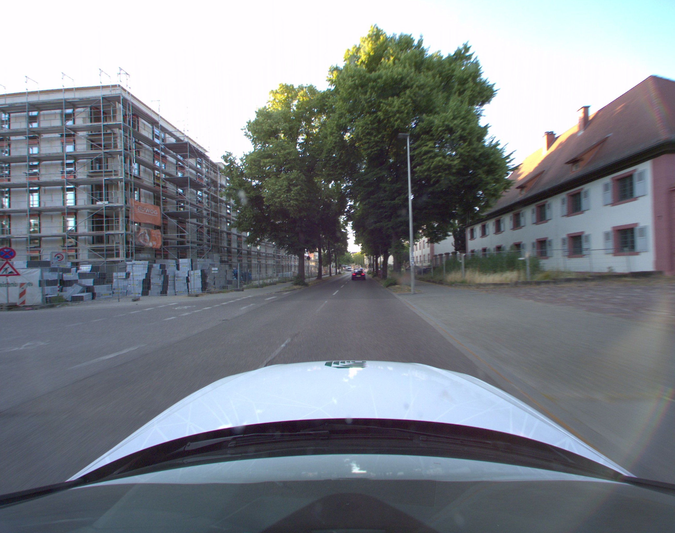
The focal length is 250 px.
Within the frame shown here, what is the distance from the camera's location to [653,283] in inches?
417

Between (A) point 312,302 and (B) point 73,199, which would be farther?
(B) point 73,199

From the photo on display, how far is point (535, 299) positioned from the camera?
897 centimetres

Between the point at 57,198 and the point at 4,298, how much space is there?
1233 centimetres

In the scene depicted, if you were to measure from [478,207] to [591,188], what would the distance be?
6515 millimetres

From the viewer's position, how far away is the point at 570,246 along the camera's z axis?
18.1 metres

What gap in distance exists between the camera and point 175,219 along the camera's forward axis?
81.0 feet

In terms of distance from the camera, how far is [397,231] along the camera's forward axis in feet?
59.4

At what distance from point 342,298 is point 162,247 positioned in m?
18.6

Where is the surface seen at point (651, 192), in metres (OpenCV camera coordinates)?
(15.98, -3.68, 13.06)

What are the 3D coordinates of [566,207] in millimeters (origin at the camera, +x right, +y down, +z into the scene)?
(16314, -4119, 18341)

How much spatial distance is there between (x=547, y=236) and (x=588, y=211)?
3.93 meters

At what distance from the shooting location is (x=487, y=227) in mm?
29730

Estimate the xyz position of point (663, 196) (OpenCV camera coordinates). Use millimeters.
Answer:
(15907, -3356, 12484)

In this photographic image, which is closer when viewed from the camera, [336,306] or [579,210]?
[336,306]

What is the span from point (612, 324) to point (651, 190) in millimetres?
13698

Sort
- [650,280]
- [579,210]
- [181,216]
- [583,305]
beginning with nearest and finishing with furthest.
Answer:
[583,305], [650,280], [579,210], [181,216]

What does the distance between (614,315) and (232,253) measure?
3837 centimetres

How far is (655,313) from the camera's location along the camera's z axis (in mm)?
5977

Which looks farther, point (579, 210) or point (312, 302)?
point (579, 210)

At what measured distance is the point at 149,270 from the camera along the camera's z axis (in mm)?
17975

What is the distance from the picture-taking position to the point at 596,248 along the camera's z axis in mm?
16131

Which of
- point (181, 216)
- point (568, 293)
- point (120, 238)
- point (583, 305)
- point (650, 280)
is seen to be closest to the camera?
point (583, 305)
